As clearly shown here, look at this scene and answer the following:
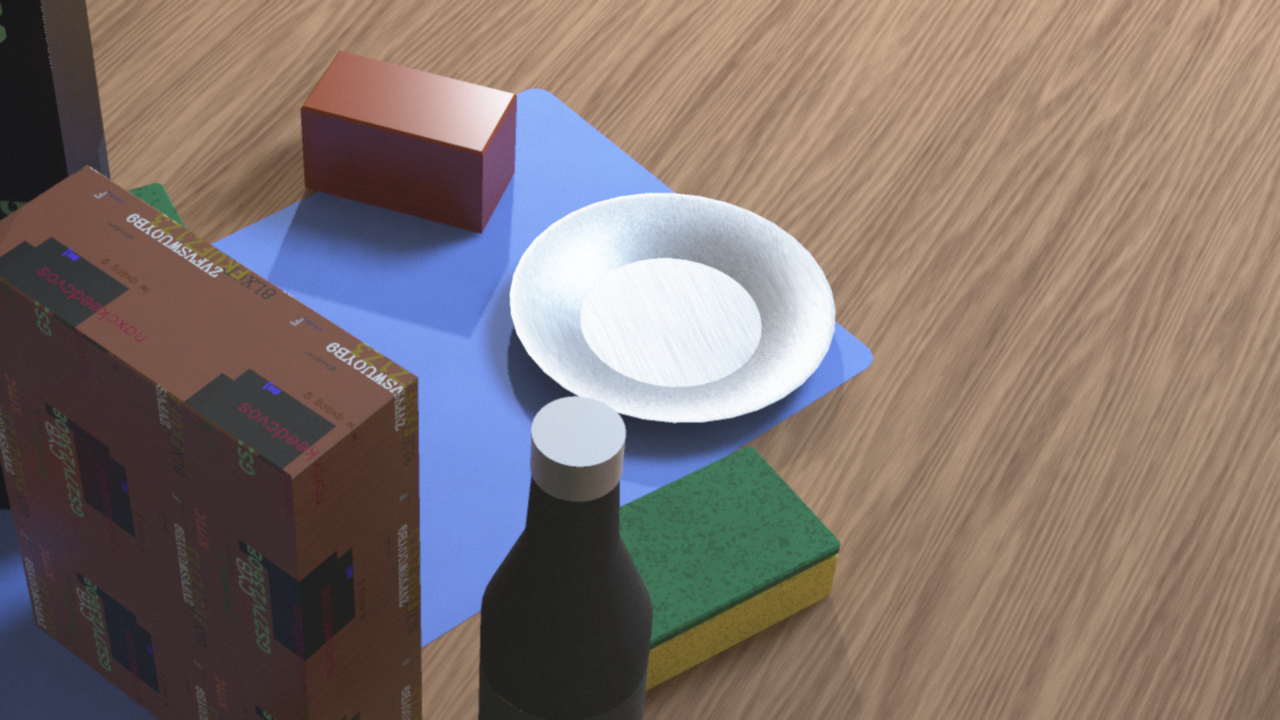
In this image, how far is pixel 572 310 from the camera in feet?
3.517

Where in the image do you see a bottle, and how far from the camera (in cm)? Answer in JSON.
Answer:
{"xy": [568, 584], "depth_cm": 74.4}

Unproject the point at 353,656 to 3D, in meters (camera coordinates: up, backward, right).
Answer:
(-0.107, -0.814, -0.104)

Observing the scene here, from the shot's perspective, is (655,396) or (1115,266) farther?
(1115,266)

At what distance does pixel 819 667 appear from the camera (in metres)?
0.943

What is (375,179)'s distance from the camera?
1.109 metres

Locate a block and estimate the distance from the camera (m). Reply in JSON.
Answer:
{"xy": [409, 141], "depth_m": 1.084}

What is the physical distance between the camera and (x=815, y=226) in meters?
1.134

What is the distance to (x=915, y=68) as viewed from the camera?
1229 mm

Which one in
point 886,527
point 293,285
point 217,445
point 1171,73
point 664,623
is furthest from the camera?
point 1171,73

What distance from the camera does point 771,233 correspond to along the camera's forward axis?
3.623ft

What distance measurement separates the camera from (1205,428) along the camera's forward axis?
1053 mm

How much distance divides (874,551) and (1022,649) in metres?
0.078

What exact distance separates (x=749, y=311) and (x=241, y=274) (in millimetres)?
359

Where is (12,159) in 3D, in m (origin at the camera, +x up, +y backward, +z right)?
(0.074, -0.829, -0.231)

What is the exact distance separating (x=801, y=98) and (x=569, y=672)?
0.520m

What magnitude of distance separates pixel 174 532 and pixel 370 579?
71mm

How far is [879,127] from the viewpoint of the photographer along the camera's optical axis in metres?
1.192

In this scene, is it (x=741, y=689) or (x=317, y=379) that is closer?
(x=317, y=379)
